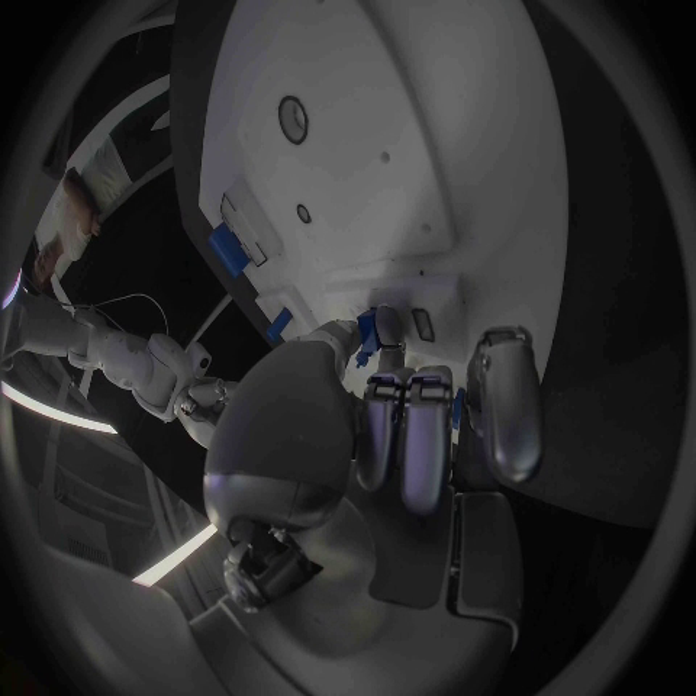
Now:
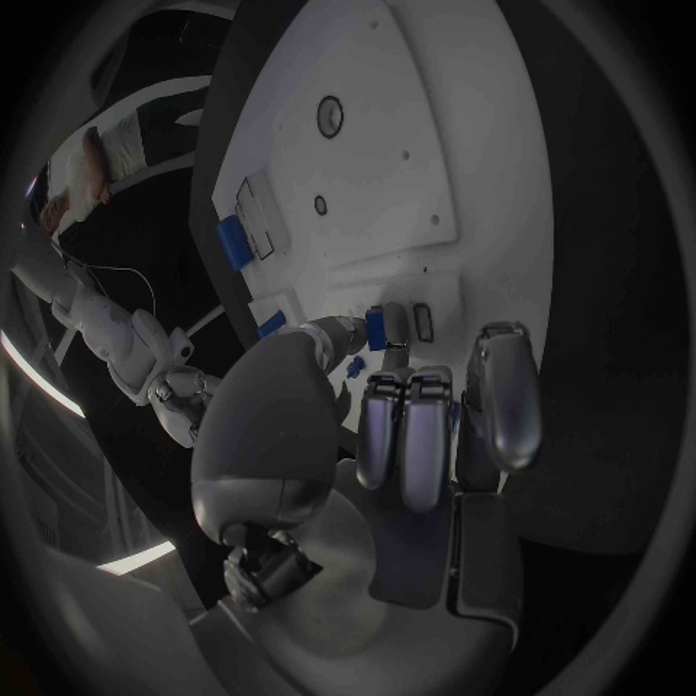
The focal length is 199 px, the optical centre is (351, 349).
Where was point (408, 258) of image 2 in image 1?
[402, 262]
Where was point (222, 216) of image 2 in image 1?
[213, 224]
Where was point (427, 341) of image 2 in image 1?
[428, 340]
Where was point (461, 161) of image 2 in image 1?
[453, 154]
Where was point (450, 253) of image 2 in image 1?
[446, 255]
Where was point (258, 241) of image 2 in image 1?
[251, 249]
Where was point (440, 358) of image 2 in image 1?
[442, 357]
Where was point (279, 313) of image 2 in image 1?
[285, 310]
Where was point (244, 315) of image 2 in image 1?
[254, 308]
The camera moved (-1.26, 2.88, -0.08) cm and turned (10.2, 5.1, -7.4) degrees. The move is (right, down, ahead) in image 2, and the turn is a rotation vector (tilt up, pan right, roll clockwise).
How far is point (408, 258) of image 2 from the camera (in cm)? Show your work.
Match in image 1: (402, 262)
Lens distortion: too large to triangulate
Estimated depth ~ 12.0 cm
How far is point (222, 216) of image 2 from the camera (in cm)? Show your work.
Match in image 1: (213, 224)
Lens distortion: too large to triangulate
Estimated depth ~ 25.3 cm
